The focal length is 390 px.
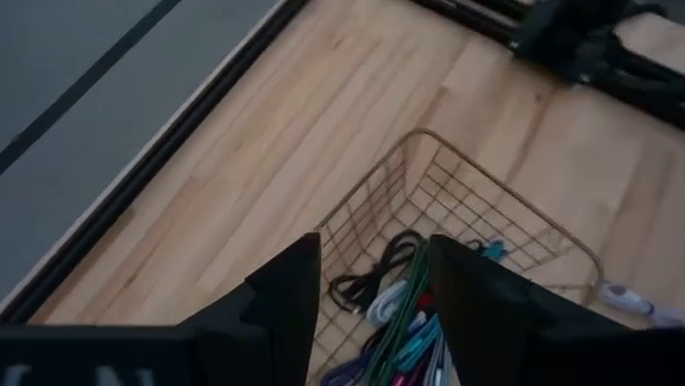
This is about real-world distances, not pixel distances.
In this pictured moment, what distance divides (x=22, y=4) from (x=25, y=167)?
0.818 metres

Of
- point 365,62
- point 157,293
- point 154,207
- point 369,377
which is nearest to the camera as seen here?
point 369,377

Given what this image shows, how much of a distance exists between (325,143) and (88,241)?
31.2 cm

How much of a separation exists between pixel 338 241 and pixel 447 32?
36.5 centimetres

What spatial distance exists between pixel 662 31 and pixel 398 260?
56.2cm

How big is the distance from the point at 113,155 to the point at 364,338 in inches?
53.41

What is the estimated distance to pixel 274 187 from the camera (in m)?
0.494

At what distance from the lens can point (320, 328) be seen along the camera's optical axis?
1.435ft

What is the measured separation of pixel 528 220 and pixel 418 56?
281 millimetres

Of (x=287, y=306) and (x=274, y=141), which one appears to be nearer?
(x=287, y=306)

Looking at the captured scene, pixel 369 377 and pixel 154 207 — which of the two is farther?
pixel 154 207

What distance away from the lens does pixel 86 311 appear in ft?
1.443

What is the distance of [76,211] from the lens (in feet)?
4.431

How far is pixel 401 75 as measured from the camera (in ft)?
1.824

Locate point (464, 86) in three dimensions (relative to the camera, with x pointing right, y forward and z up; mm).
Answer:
(176, 551, 154)

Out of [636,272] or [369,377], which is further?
[636,272]

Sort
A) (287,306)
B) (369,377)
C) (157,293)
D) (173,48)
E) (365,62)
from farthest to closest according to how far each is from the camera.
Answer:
(173,48) → (365,62) → (157,293) → (369,377) → (287,306)

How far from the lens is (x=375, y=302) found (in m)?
0.427

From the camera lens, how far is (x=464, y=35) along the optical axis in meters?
0.584

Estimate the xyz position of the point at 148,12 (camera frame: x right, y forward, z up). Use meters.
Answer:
(-0.848, 1.660, 0.785)

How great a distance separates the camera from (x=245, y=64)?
551 millimetres

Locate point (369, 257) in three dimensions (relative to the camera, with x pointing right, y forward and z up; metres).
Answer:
(0.032, 0.466, -0.078)

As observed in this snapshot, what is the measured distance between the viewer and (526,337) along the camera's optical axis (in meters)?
0.060
